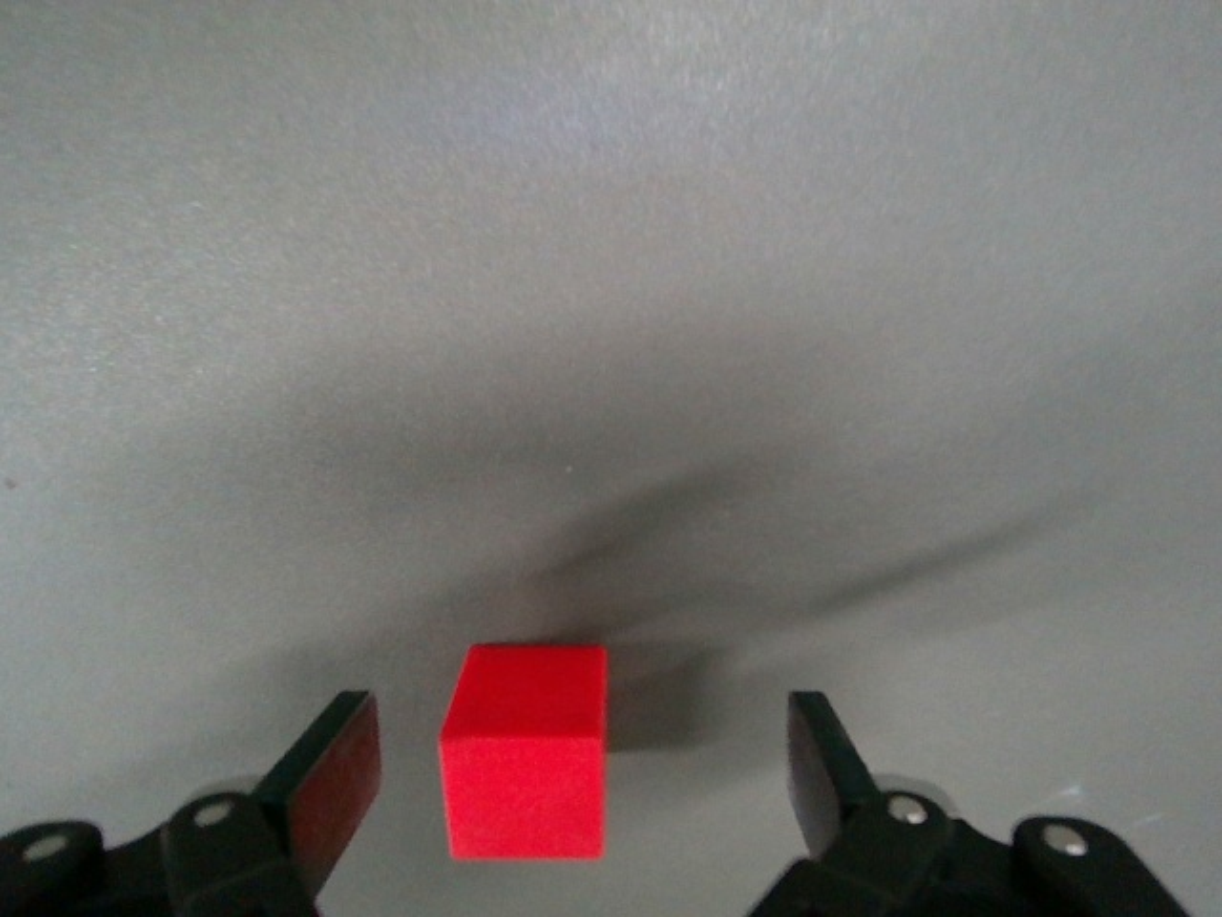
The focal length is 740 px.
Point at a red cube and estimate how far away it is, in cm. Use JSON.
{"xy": [524, 734], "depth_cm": 15.4}
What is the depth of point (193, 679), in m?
0.189
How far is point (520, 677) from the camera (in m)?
0.172
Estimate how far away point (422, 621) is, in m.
0.183
